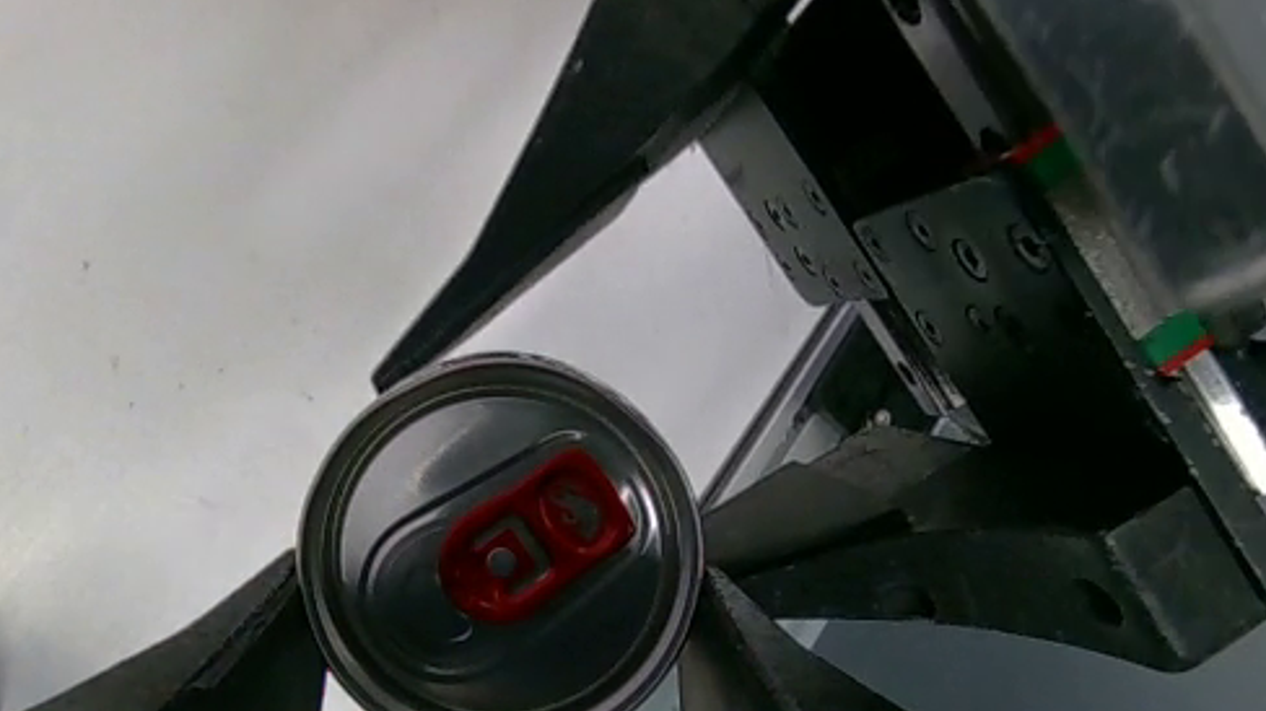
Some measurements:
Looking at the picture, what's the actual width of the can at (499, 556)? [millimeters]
50 millimeters.
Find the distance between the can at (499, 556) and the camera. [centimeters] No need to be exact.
13 centimeters.
